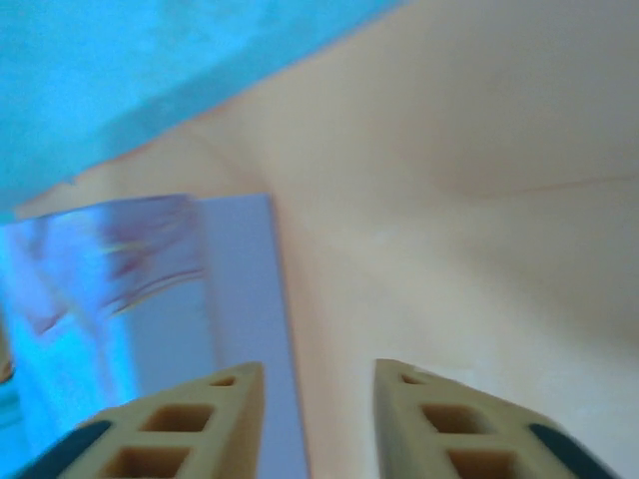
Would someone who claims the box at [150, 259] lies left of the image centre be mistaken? No
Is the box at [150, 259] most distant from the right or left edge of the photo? Right
